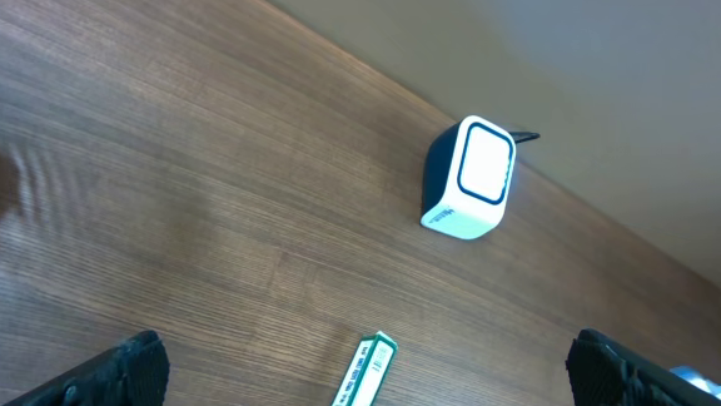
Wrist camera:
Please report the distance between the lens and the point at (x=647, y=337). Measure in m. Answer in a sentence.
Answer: Measured from the camera, the point at (x=647, y=337) is 0.639 metres away.
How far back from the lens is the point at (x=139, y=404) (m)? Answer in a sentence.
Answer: The estimated depth of the point at (x=139, y=404) from the camera is 0.085 metres.
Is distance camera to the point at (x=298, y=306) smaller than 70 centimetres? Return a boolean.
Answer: True
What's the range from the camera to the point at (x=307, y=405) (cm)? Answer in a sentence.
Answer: The distance from the camera to the point at (x=307, y=405) is 34.8 centimetres.
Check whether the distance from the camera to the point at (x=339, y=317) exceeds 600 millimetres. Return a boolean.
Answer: False
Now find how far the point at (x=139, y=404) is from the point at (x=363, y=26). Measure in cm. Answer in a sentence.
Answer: The estimated distance from the point at (x=139, y=404) to the point at (x=363, y=26) is 48.6 centimetres.
